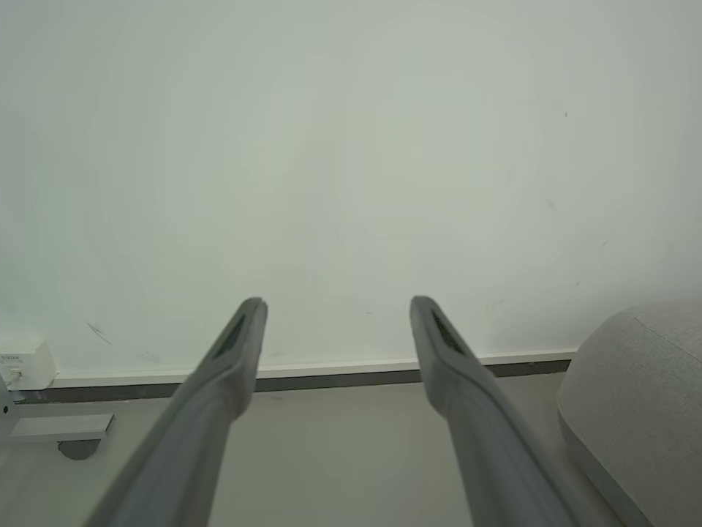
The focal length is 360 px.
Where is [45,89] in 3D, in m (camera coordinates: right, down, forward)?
(-0.449, -0.258, 0.491)

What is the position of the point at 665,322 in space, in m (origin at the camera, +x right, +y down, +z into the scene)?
(0.459, 0.086, 0.524)

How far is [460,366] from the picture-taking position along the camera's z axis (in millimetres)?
79

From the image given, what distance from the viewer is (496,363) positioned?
0.85 metres

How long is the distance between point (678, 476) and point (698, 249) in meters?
0.63

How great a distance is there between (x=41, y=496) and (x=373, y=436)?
1.910 ft

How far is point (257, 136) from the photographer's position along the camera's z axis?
574mm

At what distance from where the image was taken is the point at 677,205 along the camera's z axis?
2.533 ft

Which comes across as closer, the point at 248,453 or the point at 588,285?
the point at 248,453

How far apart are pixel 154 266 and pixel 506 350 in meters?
0.79

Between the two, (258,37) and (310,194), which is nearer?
(258,37)

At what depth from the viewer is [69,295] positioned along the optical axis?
0.61 m

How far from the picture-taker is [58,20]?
0.46m

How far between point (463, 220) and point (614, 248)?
0.37m

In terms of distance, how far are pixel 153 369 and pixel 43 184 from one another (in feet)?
1.30

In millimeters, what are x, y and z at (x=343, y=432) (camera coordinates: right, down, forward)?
(-14, 338, 695)

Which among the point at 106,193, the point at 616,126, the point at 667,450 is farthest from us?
the point at 616,126

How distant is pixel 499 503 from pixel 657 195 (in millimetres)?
945

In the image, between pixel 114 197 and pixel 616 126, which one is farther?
pixel 616 126

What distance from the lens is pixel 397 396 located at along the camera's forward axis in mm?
797

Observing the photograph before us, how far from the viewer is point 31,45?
18.40 inches

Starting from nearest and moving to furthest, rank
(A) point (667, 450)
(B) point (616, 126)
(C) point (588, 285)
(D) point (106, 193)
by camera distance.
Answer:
1. (A) point (667, 450)
2. (D) point (106, 193)
3. (B) point (616, 126)
4. (C) point (588, 285)

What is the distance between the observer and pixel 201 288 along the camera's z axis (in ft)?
2.15
